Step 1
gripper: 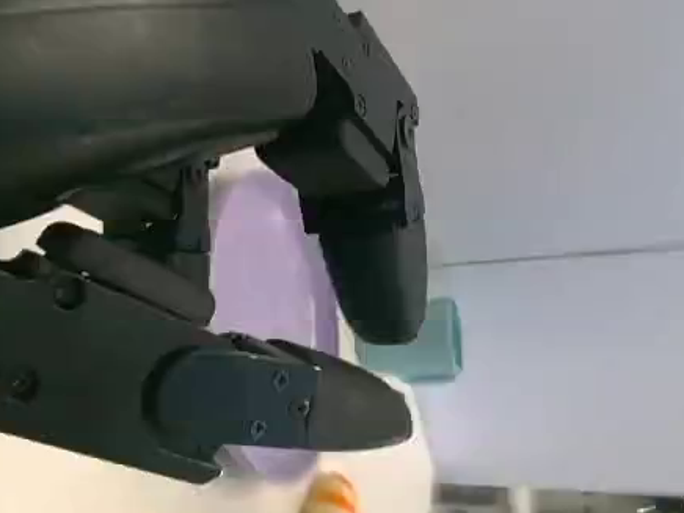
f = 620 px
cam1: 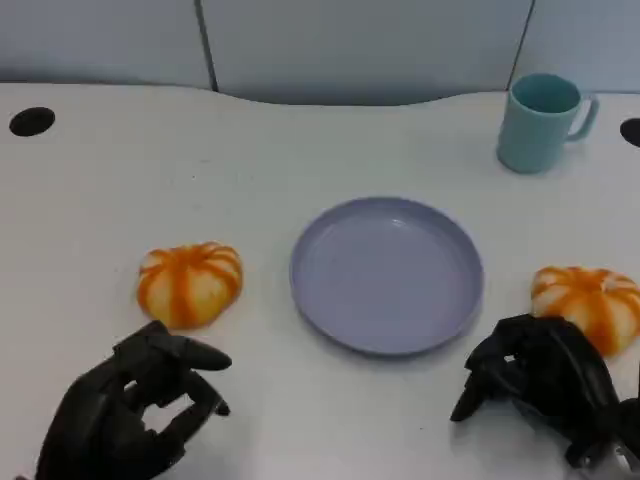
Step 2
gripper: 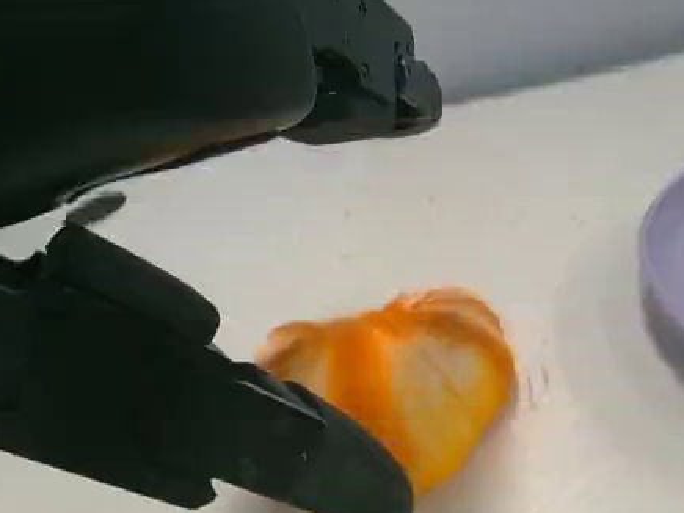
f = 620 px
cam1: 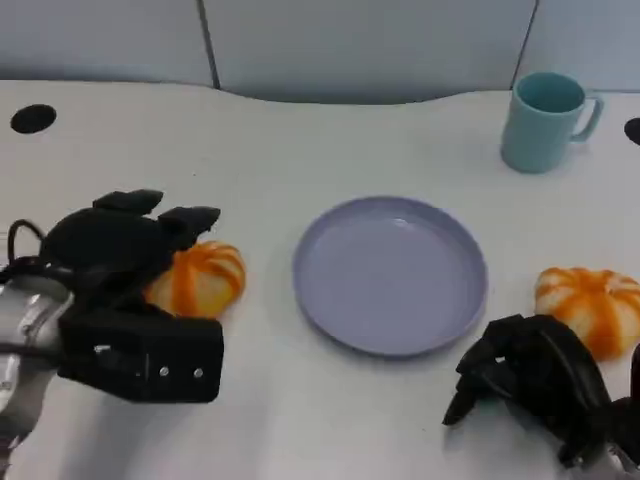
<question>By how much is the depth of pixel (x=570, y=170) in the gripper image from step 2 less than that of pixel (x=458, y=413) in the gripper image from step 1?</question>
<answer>46.9 cm</answer>
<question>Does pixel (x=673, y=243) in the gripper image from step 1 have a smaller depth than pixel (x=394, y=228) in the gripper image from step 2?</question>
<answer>Nope</answer>
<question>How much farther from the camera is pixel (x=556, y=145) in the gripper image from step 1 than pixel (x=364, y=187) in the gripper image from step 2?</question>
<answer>13.3 cm</answer>
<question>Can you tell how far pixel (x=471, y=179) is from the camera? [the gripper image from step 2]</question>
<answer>42.9 cm</answer>
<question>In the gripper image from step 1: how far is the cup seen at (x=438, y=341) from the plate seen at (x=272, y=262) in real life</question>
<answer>21.9 cm</answer>
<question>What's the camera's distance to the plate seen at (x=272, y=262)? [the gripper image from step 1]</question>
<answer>45.3 cm</answer>
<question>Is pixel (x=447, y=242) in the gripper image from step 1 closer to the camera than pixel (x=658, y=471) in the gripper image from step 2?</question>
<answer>Nope</answer>
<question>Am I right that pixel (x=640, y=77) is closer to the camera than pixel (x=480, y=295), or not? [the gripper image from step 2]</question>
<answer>Nope</answer>
